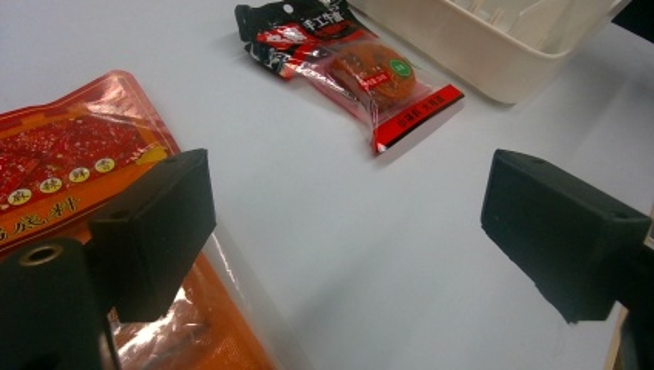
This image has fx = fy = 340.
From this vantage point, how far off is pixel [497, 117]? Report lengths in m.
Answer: ~0.262m
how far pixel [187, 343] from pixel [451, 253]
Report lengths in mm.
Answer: ~133mm
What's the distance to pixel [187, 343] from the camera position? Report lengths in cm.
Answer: ~12.3cm
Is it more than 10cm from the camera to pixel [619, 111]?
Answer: yep
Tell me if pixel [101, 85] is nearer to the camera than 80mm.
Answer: nope
